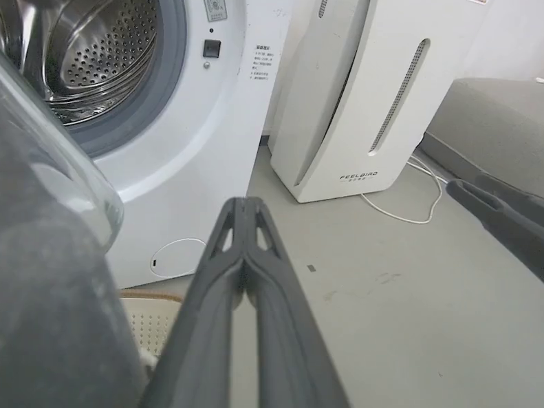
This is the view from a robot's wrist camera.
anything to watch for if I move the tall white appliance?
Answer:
Mind the white cord on the floor beside it so it doesn't get snagged or yanked.
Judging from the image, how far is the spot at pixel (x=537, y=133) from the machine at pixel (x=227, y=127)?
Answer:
About 102.9 centimeters
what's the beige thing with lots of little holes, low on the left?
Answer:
A plastic basket
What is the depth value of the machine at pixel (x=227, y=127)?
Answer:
About 49.2 centimeters
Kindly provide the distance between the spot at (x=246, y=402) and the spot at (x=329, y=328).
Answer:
About 23.7 centimeters
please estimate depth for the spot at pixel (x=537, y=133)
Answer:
About 103.0 centimeters
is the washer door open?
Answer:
Yes, it's open and the metal drum is exposed.
